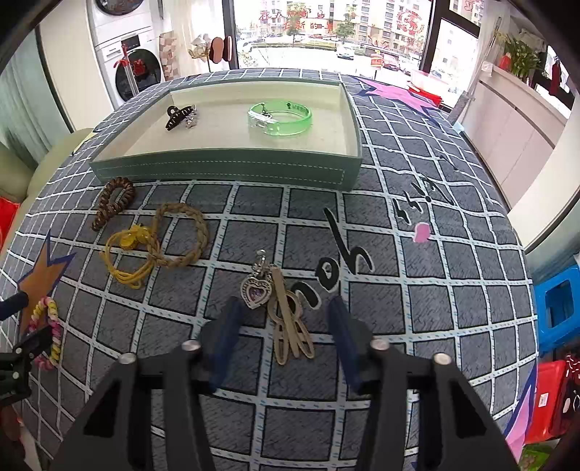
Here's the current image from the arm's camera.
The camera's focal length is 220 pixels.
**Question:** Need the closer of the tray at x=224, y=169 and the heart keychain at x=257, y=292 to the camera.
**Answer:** heart keychain

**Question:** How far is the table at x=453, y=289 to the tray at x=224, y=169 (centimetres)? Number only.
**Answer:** 20.4

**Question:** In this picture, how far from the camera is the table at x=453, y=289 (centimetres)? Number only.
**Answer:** 12.8

